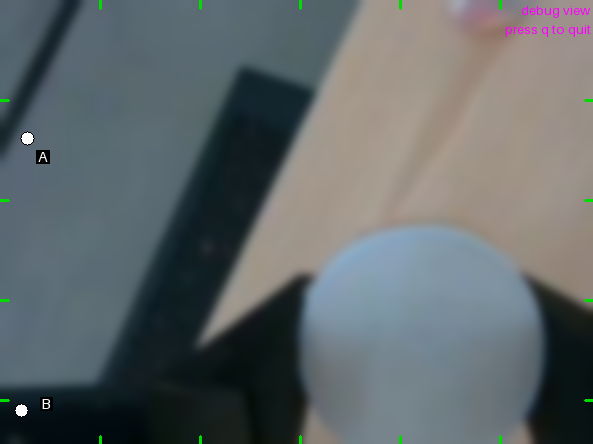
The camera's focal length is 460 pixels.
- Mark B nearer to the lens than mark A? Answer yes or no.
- yes
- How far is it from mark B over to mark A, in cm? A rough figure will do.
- 138 cm
